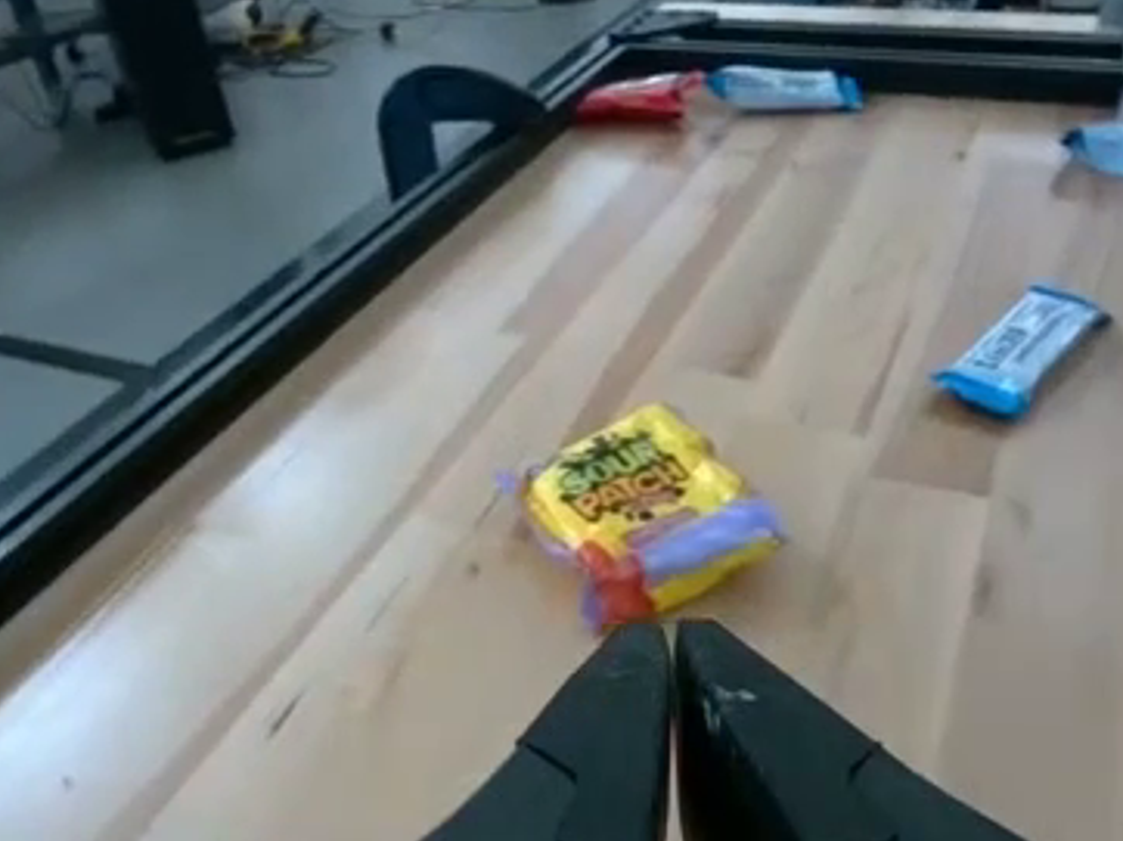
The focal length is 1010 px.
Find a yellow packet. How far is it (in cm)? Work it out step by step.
Pixel: (649, 516)
Edges: (565, 560), (723, 468)
Size in the image = √((723 − 565)² + (560 − 468)²) = 183 px
True size ≈ 5.8 cm
Distance = focal length × true size / size in the image = 1010 × 5.8 / 183 = 32.0 cm
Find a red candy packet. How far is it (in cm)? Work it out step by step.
Pixel: (634, 100)
Edges: (584, 97), (684, 97)
Size in the image = 684 − 584 = 100 px
True size ≈ 6.1 cm
Distance = focal length × true size / size in the image = 1010 × 6.1 / 100 = 61.6 cm
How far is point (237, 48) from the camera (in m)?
3.890
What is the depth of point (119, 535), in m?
0.342
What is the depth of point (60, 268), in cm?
259.9
